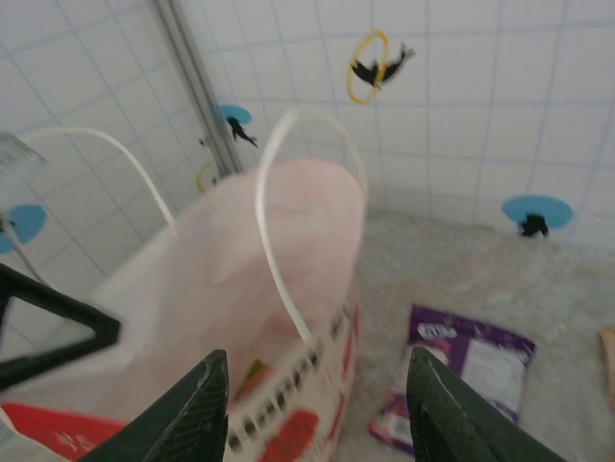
**Determine whether the spot at (108, 103) is located at a distance greater than 90 centimeters from the camera. True or false?**
False

**Measure the straight-line distance from the spot at (473, 46) to the spot at (474, 24). Use a full sentence.**
The distance of the spot at (473, 46) from the spot at (474, 24) is about 2.4 centimeters.

**Compare the depth of the spot at (234, 276) and the spot at (350, 118); which is closer to the camera? Use a full sentence.**
In the depth comparison of the spot at (234, 276) and the spot at (350, 118), the closer one is the spot at (234, 276).

**Quick one: the spot at (300, 277) nearer the lens than the spot at (79, 261)? True or false?**
True

**Tell me the distance from the camera to the spot at (474, 24). Use a full sentence.**
From the viewpoint of this photo, the spot at (474, 24) is 42.8 centimeters away.

**The spot at (473, 46): more than 70 centimeters from the lens or not? True or false?**
False

**Distance of the spot at (350, 118) relative to the spot at (108, 103)? Use a full sentence.**
In the real scene, the spot at (108, 103) and the spot at (350, 118) are separated by 37.5 centimeters, point to point.

**What's the distance between the spot at (234, 276) and the spot at (79, 261)? Use a full sentence.**
Going straight from the spot at (234, 276) to the spot at (79, 261) covers 36.3 centimeters.

